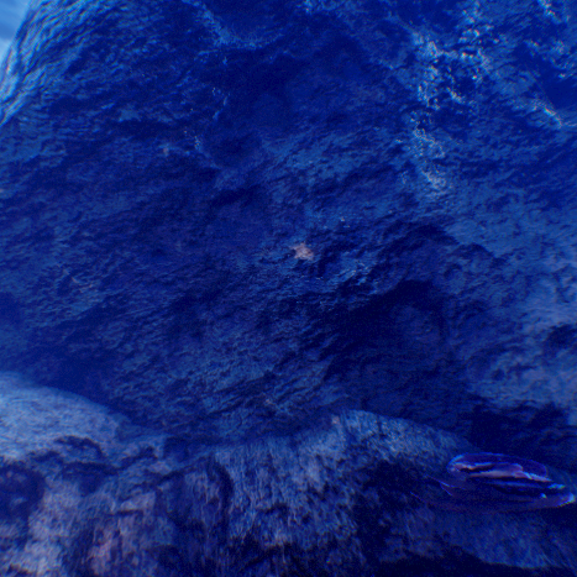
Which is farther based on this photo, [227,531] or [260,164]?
[260,164]

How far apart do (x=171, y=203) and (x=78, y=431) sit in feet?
7.67

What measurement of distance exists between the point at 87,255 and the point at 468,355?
3.83m

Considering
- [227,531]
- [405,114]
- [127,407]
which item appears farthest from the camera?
[405,114]

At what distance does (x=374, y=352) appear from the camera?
3.78 m

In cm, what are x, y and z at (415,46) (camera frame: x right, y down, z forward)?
(141, -274, 460)

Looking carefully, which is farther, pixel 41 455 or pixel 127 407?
pixel 127 407

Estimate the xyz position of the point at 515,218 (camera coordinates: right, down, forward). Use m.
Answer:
(2.41, -0.76, 4.52)

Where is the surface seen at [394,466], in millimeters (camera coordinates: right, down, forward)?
(842, 1443, 3339)

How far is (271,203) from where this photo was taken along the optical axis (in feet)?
13.2

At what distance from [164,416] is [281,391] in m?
1.20

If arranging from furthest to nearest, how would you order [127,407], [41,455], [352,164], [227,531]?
[352,164] > [127,407] > [41,455] > [227,531]

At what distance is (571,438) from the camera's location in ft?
11.5

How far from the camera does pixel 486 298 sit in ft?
13.4

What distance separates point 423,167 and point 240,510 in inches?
145

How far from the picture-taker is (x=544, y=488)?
294 cm

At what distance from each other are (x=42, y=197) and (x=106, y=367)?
5.99 ft

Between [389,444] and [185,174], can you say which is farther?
[185,174]

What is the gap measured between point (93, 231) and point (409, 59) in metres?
3.88

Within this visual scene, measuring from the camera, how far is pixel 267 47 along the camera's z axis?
13.4 feet

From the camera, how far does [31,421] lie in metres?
3.39

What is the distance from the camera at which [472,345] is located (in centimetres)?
396

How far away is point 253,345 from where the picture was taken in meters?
3.76
